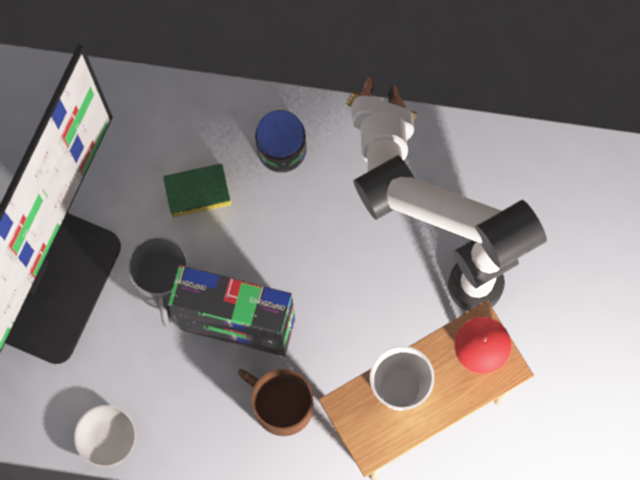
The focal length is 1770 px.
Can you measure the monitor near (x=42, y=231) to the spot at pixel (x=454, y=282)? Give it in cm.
61

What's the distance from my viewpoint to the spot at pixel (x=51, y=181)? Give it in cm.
246

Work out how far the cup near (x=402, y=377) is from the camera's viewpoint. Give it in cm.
240

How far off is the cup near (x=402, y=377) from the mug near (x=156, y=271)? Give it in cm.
47

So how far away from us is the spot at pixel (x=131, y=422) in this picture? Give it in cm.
260

